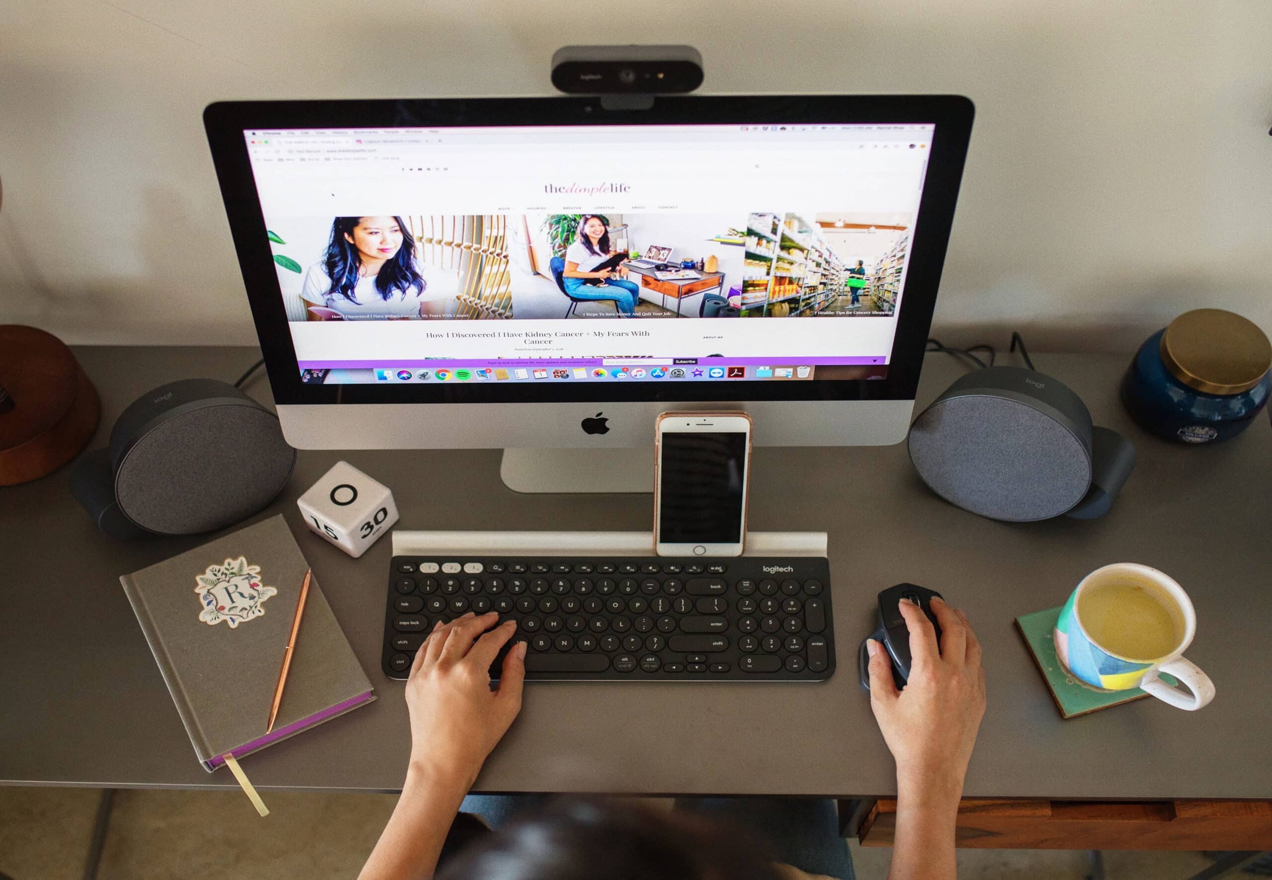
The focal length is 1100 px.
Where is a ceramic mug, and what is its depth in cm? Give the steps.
Location: (1132, 635)
Endpoints: (1073, 593), (1214, 693)
Span in pixels = sqrt((1214 - 1073)^2 + (693 - 593)^2) = 173 px
True span: about 13.4 cm
Depth = focal length * true span / span in pixels = 1100 * 13.4 / 173 = 85.2 cm
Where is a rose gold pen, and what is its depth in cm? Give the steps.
Location: (289, 650)
Endpoints: (269, 733), (309, 568)
Span in pixels = sqrt((309 - 269)^2 + (733 - 568)^2) = 170 px
True span: about 13.6 cm
Depth = focal length * true span / span in pixels = 1100 * 13.6 / 170 = 88.0 cm
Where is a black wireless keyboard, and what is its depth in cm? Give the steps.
Location: (626, 613)
Endpoints: (389, 606), (832, 624)
Span in pixels = sqrt((832 - 389)^2 + (624 - 606)^2) = 443 px
True span: about 36.5 cm
Depth = focal length * true span / span in pixels = 1100 * 36.5 / 443 = 90.6 cm
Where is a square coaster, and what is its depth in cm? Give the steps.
Location: (1061, 677)
Endpoints: (1016, 621), (1107, 707)
Span in pixels = sqrt((1107 - 1016)^2 + (707 - 621)^2) = 125 px
True span: about 10.0 cm
Depth = focal length * true span / span in pixels = 1100 * 10.0 / 125 = 88.0 cm
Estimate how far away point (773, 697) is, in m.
0.88
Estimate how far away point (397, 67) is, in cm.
93.3
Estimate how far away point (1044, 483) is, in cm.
94.4
